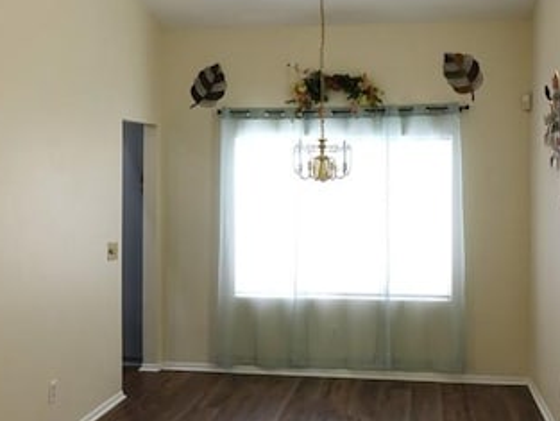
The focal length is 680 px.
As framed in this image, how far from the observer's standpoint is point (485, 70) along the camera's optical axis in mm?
5412

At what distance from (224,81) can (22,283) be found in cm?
264

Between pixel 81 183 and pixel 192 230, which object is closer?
pixel 81 183

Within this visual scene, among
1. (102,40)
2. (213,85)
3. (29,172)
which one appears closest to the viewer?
(29,172)

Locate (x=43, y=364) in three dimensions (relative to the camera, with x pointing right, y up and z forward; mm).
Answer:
(-1397, -906, 4107)

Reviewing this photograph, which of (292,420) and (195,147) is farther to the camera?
(195,147)

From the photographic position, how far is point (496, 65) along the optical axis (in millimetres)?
5396

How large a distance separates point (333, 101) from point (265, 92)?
0.59m

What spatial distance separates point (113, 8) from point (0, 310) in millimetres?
2365

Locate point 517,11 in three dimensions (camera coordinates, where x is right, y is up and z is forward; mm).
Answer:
(1865, 1557, 5236)

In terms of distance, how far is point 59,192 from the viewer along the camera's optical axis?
424cm

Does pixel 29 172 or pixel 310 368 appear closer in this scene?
pixel 29 172

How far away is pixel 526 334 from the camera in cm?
546

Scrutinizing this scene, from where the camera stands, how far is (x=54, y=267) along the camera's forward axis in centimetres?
419

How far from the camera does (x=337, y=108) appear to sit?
5593 mm

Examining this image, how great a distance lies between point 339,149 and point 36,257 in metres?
2.51

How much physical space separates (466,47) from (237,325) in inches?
118

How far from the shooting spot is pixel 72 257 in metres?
4.42

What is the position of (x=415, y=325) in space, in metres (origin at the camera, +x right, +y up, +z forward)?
(1.11, -0.93, 5.61)

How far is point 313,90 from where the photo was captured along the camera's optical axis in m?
5.56

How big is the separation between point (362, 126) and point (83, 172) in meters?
2.26

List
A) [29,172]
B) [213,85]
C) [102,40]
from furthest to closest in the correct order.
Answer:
[213,85] > [102,40] > [29,172]

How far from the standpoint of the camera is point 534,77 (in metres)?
5.23
